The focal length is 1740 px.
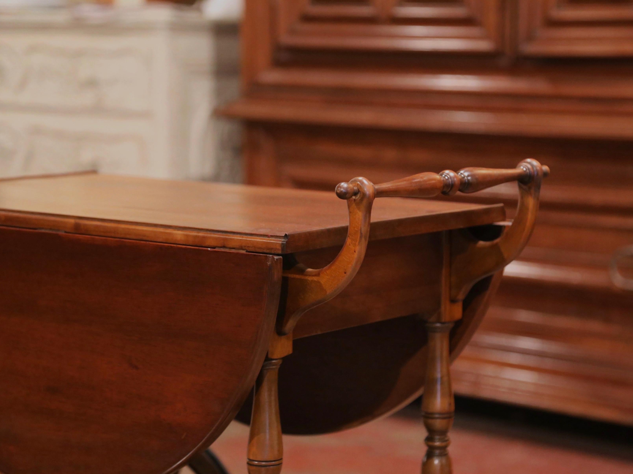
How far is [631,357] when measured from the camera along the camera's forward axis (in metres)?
4.45

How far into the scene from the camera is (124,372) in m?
2.34

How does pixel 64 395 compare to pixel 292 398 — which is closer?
pixel 64 395

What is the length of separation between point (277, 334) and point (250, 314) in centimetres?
10

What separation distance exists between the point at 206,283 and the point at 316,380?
84 centimetres

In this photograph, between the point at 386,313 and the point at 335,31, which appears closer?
the point at 386,313

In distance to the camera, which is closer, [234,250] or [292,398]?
[234,250]

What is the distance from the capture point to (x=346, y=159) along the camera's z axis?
16.6ft

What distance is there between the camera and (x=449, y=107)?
468 cm

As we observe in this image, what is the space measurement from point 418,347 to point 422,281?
280 millimetres

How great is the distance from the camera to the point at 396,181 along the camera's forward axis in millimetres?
2177

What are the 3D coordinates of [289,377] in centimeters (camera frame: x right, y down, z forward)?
(-5, 24, 302)

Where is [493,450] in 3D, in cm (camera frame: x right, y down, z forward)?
(48, 58, 467)

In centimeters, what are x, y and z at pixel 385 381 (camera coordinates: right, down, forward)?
(12, 24, 292)

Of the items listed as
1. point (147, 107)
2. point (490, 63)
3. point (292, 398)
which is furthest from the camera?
point (147, 107)

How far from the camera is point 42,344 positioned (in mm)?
2496

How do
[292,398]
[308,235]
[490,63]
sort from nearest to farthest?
[308,235]
[292,398]
[490,63]

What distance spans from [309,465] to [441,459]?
185cm

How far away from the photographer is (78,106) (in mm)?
5720

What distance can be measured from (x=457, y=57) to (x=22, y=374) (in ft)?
7.90

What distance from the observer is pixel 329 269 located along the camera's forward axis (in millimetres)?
2109

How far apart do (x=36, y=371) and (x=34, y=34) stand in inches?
135

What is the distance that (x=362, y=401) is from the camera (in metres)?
2.93
